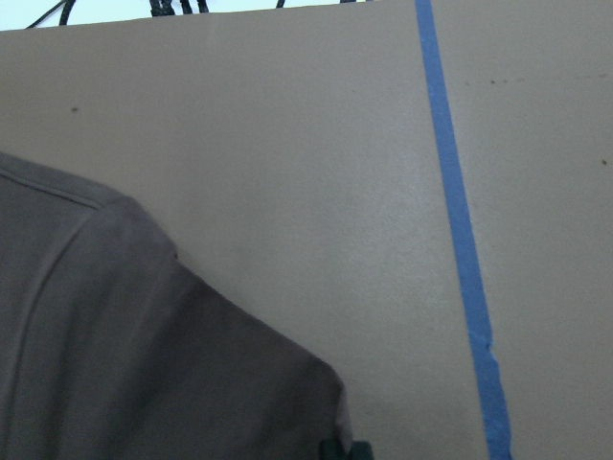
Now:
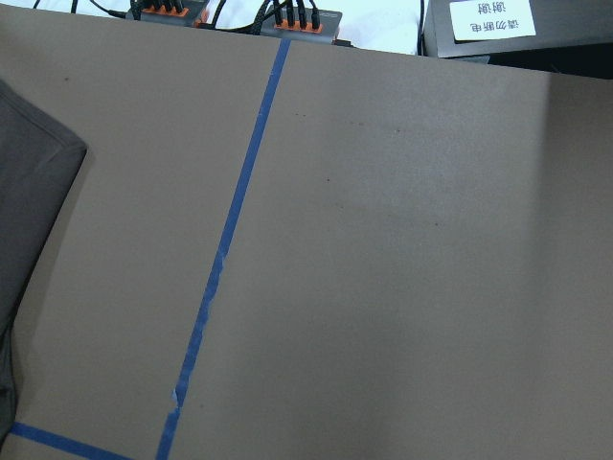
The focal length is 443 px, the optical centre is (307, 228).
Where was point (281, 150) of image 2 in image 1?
[496, 136]
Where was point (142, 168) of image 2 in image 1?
[255, 215]
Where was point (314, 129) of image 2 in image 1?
[533, 96]
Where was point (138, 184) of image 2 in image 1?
[257, 244]
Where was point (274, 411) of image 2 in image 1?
out of view
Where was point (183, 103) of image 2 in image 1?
[294, 105]
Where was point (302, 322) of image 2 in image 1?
out of view
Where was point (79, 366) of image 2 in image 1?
out of view
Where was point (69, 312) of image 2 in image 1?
out of view
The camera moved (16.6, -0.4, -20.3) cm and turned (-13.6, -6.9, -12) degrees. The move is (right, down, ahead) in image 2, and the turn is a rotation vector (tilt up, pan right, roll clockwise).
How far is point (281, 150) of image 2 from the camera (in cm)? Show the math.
Same point in image 1: (496, 136)
Lens distortion: small
With the camera's turn undone = (496, 136) rotated by (13.6, 6.9, 12) degrees = (609, 64)
Disparity in x = 609 - 281 = 328 px
Pixels from centre = 609 - 307 = 302 px
Depth = (focal length * move right - pixels from centre * move ahead) / disparity = (443 * 16.6 - 302 * (-20.3)) / 328 = (7353.8 - (-6130.6)) / 328 = 13484.4 / 328 = 41.1 cm
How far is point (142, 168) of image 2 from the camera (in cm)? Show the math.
Same point in image 1: (255, 215)
Lens distortion: small
With the camera's turn undone = (255, 215) rotated by (13.6, 6.9, 12) degrees = (323, 103)
Disparity in x = 323 - 142 = 181 px
Pixels from centre = 323 - 307 = 16 px
Depth = (focal length * move right - pixels from centre * move ahead) / disparity = (443 * 16.6 - 16 * (-20.3)) / 181 = (7353.8 - (-324.8)) / 181 = 7678.6 / 181 = 42.4 cm
